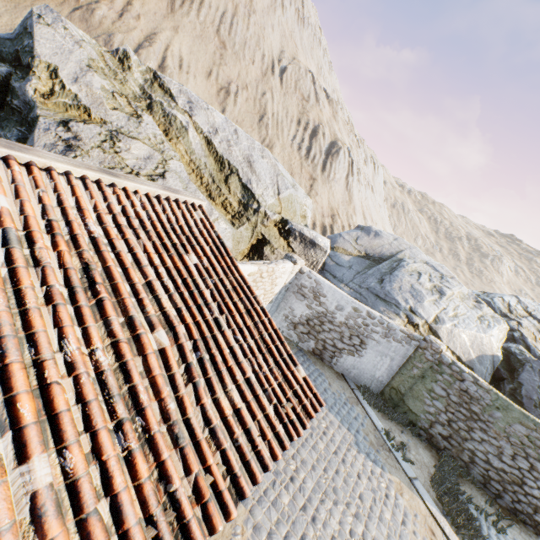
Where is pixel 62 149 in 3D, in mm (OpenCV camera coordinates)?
(-5898, -3409, 7656)

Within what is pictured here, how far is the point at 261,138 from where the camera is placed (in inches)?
1258

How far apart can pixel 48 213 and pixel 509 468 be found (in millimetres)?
13392

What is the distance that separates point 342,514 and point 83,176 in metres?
8.19

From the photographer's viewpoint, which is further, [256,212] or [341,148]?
[341,148]

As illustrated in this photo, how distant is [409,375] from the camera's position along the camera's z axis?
10008mm

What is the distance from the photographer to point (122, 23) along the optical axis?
2658 cm

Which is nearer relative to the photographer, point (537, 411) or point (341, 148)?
point (537, 411)

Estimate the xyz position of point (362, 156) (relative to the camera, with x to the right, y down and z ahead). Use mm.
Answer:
(17591, -21607, 51406)

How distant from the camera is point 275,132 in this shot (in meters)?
33.7

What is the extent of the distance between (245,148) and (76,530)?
13.2 metres

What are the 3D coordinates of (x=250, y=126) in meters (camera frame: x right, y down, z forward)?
(-2.34, -16.88, 31.86)

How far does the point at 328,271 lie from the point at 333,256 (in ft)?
5.07

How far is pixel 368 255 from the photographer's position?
1525cm

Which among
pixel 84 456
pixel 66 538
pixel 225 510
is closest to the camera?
pixel 66 538

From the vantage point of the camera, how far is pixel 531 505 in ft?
27.3

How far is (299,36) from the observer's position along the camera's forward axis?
51.3m

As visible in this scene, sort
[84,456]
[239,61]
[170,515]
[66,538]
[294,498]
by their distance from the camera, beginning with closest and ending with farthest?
[66,538]
[84,456]
[170,515]
[294,498]
[239,61]

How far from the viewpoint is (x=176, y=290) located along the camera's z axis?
3.48 metres

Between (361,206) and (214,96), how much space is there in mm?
23351

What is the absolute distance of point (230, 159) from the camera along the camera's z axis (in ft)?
38.3

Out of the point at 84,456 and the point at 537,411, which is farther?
the point at 537,411

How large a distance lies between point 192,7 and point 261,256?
39.0 m
